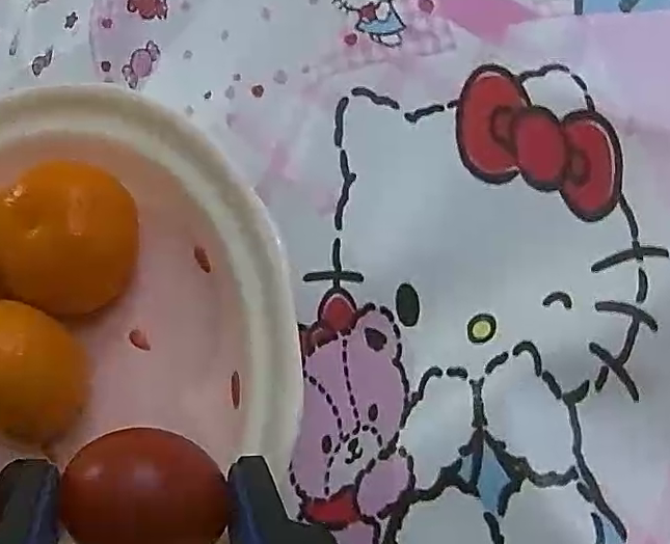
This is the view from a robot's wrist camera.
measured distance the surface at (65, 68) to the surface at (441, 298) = 0.145m
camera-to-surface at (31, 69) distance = 0.201m
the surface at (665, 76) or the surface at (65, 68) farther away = The surface at (65, 68)
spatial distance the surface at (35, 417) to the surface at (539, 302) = 0.126m
